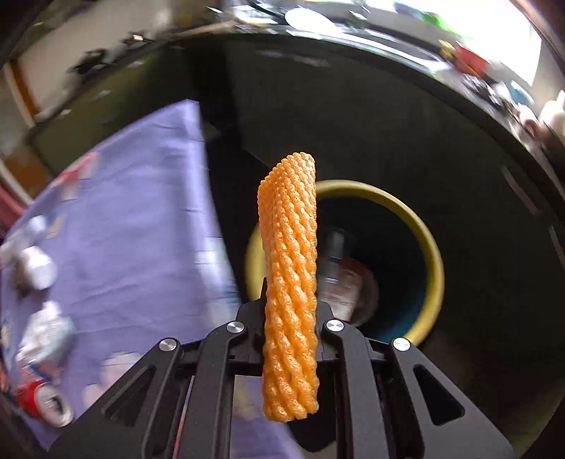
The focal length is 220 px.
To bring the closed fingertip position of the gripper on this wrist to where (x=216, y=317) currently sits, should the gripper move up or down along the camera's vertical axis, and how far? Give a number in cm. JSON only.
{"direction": "down", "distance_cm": 3.1}

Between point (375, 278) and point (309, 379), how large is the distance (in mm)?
336

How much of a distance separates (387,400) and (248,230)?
0.975 meters

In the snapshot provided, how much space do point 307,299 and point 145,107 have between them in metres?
1.902

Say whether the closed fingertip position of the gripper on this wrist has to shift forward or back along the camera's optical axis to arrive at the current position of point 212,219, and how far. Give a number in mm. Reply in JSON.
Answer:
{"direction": "forward", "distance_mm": 80}

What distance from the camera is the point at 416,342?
6.94 inches

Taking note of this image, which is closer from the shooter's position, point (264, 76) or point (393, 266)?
point (393, 266)

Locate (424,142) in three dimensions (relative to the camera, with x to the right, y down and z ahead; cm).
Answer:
(32.8, -20.5, 38.3)

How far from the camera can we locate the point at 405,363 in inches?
2.19

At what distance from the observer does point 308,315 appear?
0.075m

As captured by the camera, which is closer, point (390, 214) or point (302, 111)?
point (390, 214)

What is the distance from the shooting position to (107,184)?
0.252 m

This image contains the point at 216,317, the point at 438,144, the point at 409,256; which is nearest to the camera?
the point at 216,317

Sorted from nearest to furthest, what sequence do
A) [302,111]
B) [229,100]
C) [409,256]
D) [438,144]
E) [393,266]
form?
[409,256] → [393,266] → [438,144] → [302,111] → [229,100]

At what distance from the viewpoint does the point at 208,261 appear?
0.604 ft

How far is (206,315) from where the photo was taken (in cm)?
16.2

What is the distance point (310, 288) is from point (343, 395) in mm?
42

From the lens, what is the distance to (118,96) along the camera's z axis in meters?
1.031

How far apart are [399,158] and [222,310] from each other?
536 millimetres

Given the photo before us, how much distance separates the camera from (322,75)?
47.6cm

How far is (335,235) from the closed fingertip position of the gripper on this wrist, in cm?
21.6

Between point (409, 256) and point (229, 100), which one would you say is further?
point (229, 100)

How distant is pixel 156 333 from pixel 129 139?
1.035 feet

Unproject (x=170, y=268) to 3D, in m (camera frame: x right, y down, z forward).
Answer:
(-0.103, 0.033, 0.184)

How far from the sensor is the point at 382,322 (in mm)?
284

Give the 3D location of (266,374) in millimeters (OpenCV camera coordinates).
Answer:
(-5, 49, 64)

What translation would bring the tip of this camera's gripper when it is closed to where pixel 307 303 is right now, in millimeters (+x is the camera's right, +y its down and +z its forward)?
(9, -11, -52)
